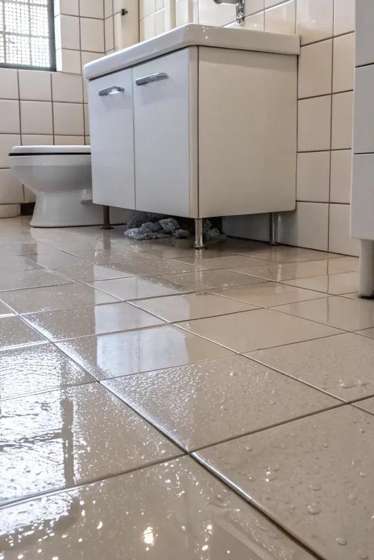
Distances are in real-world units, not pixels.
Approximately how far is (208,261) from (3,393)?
1.18 m

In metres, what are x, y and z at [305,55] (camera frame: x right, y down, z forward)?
(0.43, -0.82, 2.13)

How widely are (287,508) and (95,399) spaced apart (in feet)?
1.12

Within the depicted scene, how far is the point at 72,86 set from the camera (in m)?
3.78

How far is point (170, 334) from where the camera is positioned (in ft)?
3.59

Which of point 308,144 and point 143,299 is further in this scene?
point 308,144

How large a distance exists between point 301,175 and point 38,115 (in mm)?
2075

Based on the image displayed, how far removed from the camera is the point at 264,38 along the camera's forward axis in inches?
81.6

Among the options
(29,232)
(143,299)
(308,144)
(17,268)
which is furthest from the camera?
(29,232)

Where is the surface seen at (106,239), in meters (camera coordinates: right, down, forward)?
(-0.34, -0.17, 2.54)

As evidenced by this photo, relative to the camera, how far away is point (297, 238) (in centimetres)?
227

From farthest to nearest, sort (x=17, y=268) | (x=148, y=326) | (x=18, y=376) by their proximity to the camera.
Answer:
1. (x=17, y=268)
2. (x=148, y=326)
3. (x=18, y=376)

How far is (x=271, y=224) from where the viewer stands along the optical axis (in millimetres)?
2368

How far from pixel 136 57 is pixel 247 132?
0.56 meters

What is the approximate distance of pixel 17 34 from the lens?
3.76m

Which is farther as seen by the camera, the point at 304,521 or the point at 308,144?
the point at 308,144

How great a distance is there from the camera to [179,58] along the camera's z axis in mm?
2022

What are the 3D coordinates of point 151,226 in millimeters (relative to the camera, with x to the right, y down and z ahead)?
(-149, -228, 2540)

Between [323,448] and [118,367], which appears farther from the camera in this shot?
[118,367]

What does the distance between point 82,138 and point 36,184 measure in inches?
35.0

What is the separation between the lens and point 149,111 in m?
2.24

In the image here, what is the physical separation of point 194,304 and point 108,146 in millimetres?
1469

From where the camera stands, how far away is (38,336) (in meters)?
1.10
